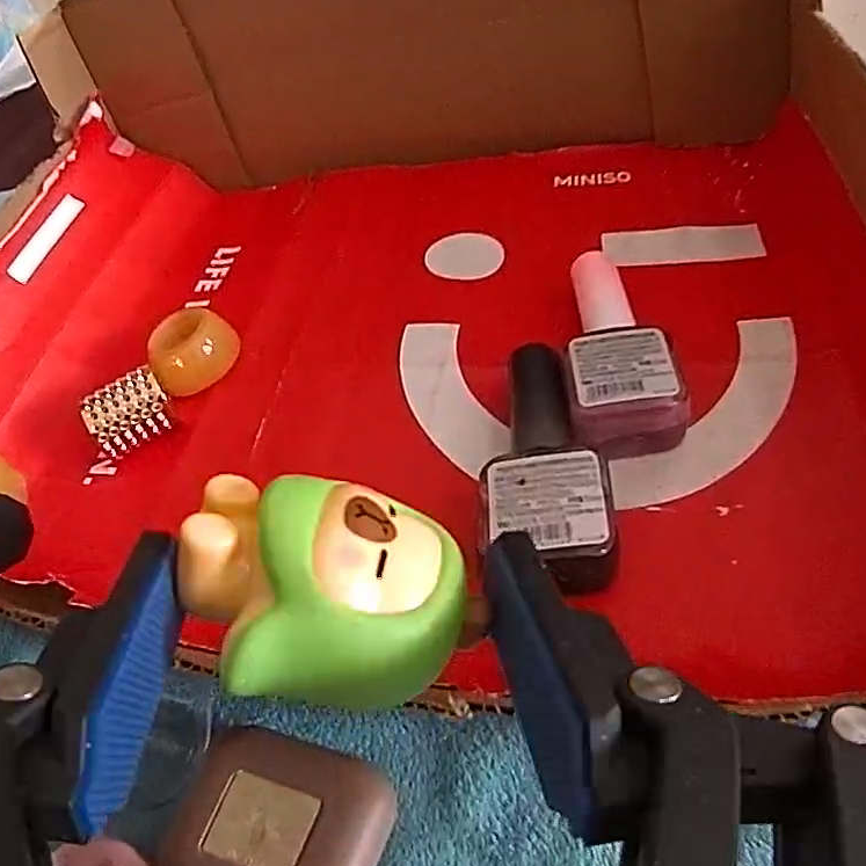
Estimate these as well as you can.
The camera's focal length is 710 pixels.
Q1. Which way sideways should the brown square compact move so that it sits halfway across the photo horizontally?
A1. right

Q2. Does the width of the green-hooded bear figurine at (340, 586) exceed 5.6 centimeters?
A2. No

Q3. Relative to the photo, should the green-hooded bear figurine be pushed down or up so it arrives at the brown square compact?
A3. down

